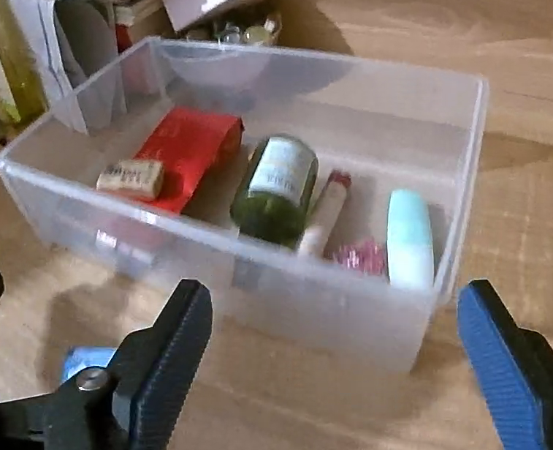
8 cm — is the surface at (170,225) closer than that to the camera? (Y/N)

N

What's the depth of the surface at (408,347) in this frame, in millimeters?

approx. 178 mm

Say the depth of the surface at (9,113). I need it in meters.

approx. 0.382 m

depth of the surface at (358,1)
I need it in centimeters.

approx. 35.0 cm

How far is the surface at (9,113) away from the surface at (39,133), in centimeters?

approx. 17.8 cm

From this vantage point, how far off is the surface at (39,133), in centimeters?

approx. 25.6 cm

